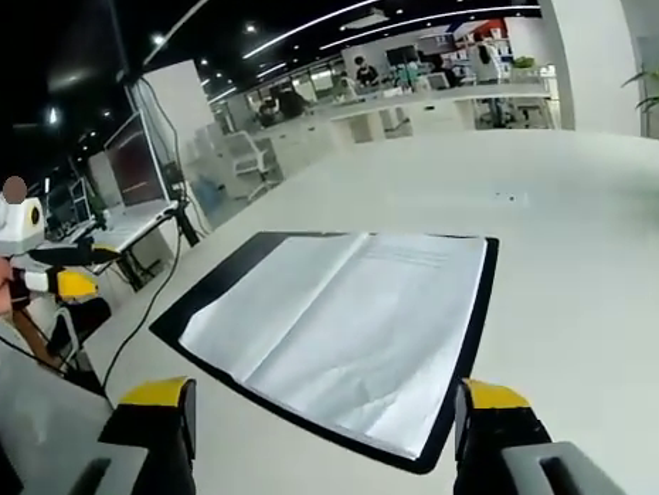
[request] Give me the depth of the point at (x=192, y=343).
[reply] 37.1 centimeters
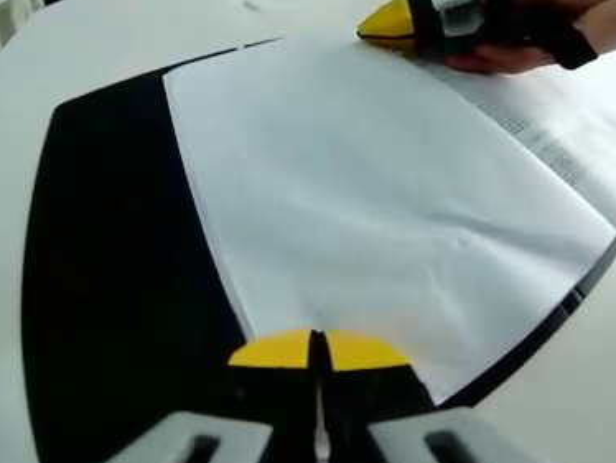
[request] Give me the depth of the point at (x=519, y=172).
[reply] 17.2 centimeters
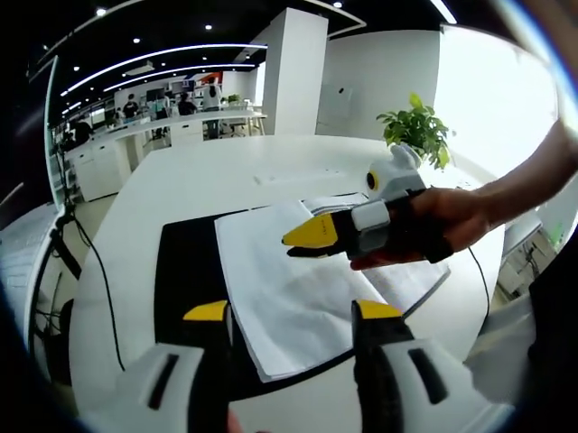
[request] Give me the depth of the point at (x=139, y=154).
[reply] 223.8 centimeters
